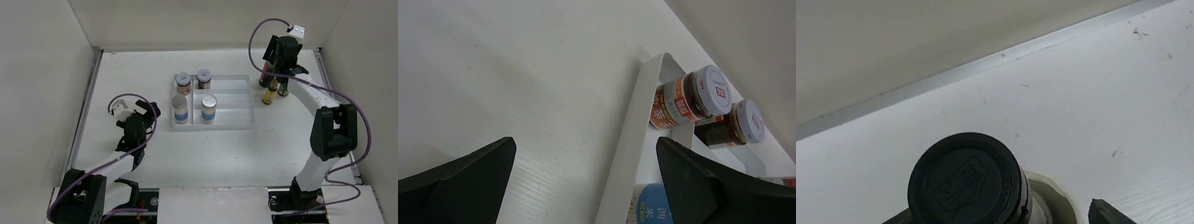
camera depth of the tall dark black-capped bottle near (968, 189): 0.094 m.
